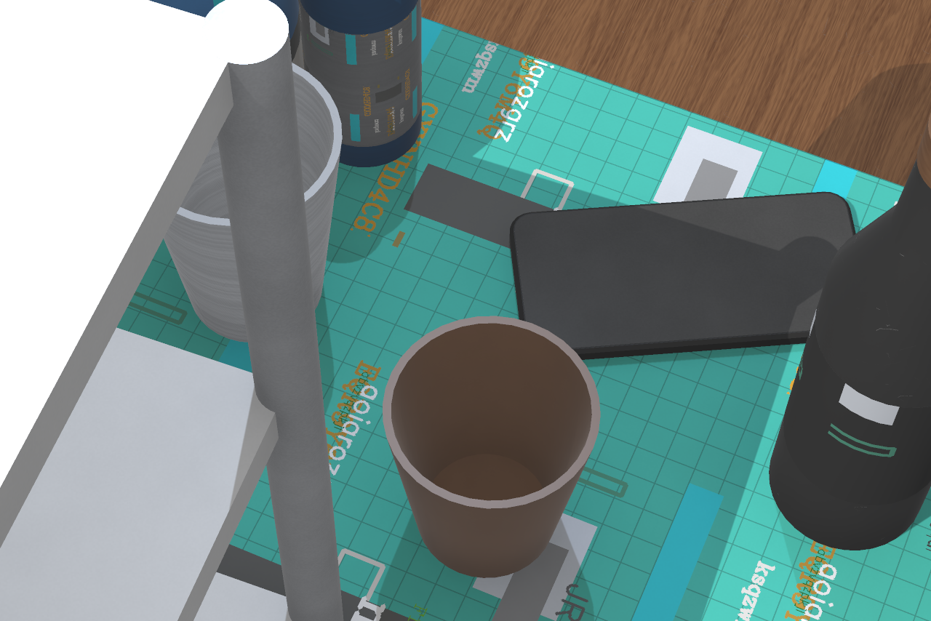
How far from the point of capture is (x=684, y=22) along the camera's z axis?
2117 millimetres

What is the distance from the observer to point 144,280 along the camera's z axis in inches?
33.82

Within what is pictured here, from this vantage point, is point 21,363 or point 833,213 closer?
point 21,363

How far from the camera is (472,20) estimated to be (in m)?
2.11

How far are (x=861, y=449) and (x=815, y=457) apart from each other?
0.03 m

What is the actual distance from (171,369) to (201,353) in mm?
215

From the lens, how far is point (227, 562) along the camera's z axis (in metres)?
0.80

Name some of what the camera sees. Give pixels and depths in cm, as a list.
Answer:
- cup (489, 439): 80.9 cm

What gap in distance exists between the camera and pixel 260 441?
61.6 centimetres

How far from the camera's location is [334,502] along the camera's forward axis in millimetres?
809

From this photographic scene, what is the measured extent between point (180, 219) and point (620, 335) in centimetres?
18.9

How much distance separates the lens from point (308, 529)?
690 mm

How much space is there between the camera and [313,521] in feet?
2.25

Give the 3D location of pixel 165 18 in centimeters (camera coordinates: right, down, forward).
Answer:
(-6.8, -6.7, 48.2)

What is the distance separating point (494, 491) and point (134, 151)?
0.37 meters

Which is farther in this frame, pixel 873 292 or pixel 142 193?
pixel 873 292

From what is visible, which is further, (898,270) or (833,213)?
(833,213)

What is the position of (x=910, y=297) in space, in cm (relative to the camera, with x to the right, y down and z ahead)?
(14.0, -0.4, 66.6)
